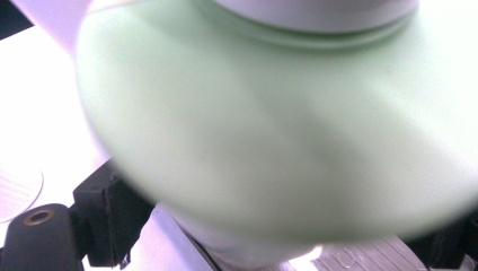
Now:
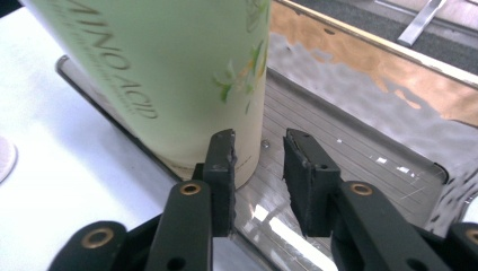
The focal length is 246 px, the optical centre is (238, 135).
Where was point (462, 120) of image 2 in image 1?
out of view
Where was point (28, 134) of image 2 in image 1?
[55, 160]
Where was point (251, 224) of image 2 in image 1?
out of view
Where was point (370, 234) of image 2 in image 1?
on the gripper
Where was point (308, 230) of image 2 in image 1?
on the gripper
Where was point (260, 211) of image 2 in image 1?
out of view
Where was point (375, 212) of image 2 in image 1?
on the gripper
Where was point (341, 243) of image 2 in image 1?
on the gripper
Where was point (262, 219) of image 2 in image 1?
out of view
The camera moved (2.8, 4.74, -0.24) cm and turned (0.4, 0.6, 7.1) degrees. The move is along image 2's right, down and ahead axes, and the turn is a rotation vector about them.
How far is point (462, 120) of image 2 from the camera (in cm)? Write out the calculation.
Same point in image 1: out of view, so can't triangulate
Depth by eye: about 16.0 cm
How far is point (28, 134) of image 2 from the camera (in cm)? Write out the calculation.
Same point in image 1: (55, 160)
Lens distortion: small
With the camera's turn undone = (55, 160) rotated by (-0.4, -0.6, -7.1) degrees = (55, 185)
Disparity in y = 185 - 134 = 51 px
Pixels from centre = 185 - 135 = 50 px
Depth = (focal length * move down - pixels from centre * move ahead) / disparity = (246 * 4.74 - 50 * (-0.24)) / 51 = (1166.04 - (-12)) / 51 = 1178.04 / 51 = 23.1 cm
